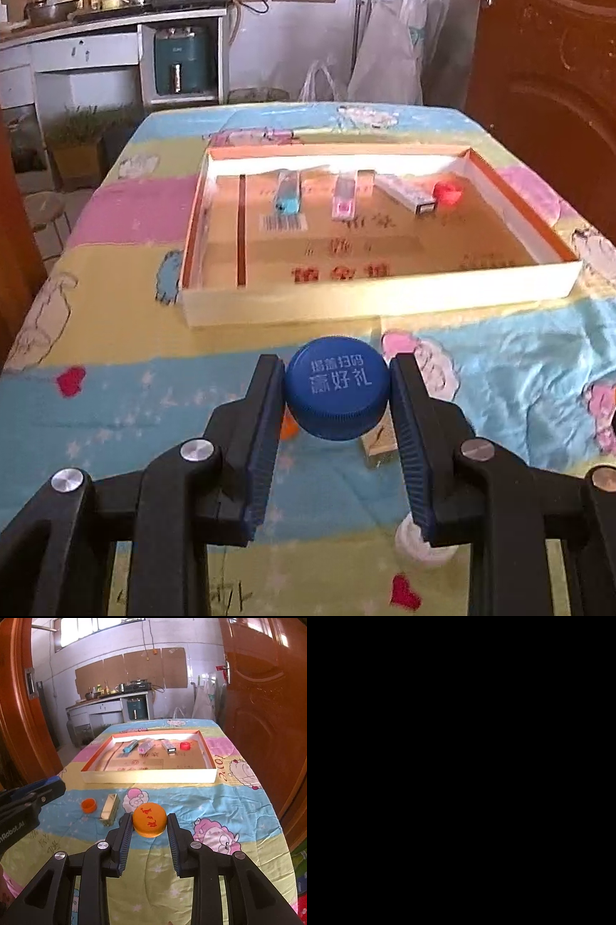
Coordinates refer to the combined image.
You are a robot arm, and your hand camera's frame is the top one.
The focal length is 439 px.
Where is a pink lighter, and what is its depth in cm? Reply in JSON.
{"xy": [345, 198], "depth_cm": 38.1}
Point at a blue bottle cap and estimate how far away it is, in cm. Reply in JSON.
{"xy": [337, 385], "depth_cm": 11.4}
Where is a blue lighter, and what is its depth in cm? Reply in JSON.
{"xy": [287, 192], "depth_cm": 39.9}
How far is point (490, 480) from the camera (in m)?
0.065
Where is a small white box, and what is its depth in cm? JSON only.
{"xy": [407, 196], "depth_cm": 41.1}
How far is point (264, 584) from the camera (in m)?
0.151
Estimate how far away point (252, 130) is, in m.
0.585
